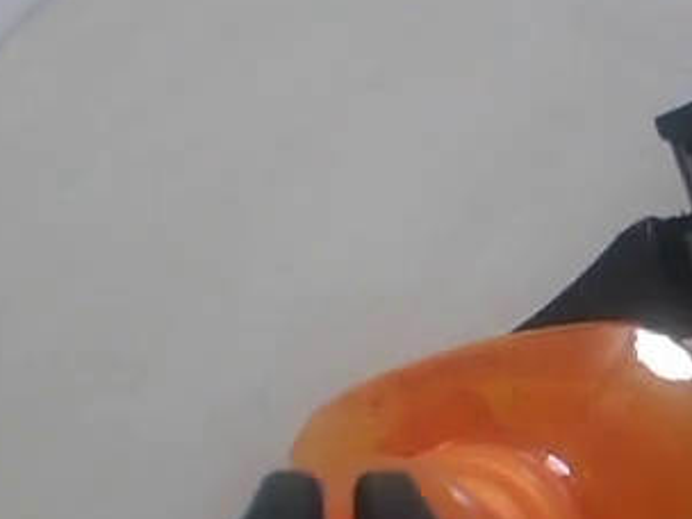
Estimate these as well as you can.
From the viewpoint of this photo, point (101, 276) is 47.3 centimetres away.
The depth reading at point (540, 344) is 19.5 centimetres.
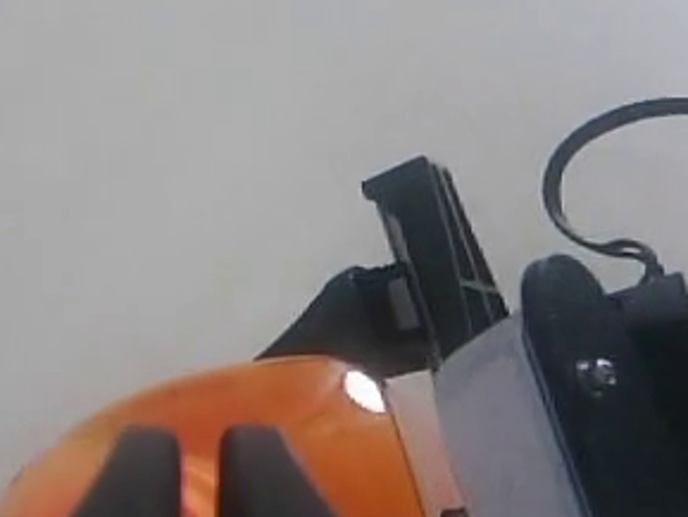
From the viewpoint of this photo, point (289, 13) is 58.6 centimetres away.
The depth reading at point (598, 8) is 58.6 centimetres.
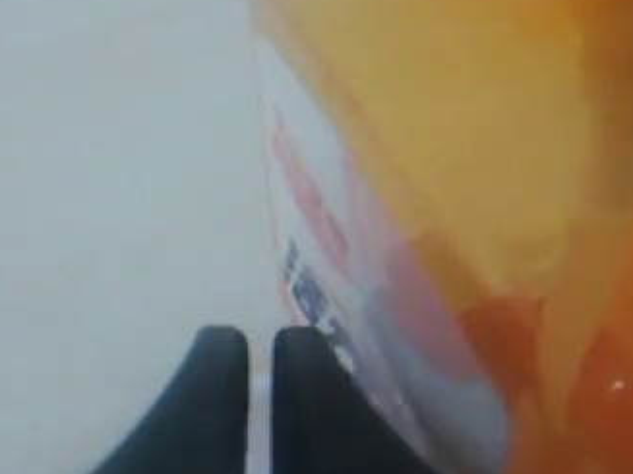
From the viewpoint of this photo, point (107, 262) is 33.2 centimetres away.
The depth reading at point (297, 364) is 10.4 centimetres.
